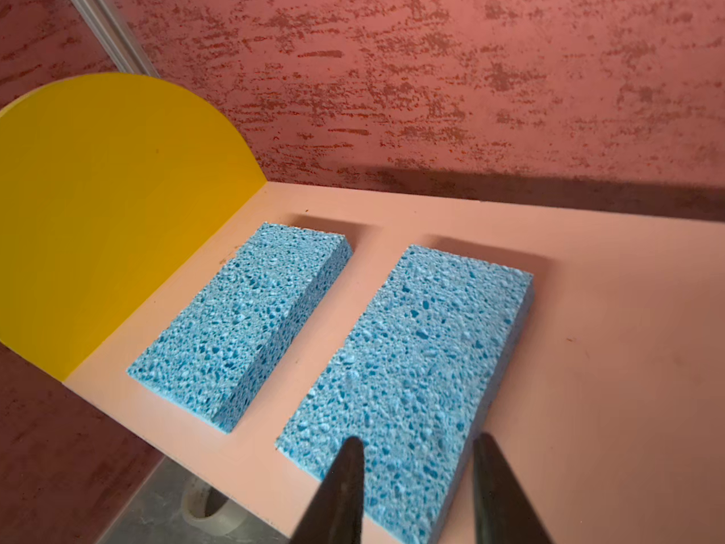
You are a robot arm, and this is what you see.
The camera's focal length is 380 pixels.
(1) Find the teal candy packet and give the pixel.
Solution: not in frame
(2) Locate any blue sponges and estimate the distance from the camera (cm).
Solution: column 405, row 369, 17.6cm
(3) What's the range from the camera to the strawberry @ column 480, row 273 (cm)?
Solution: not in this picture
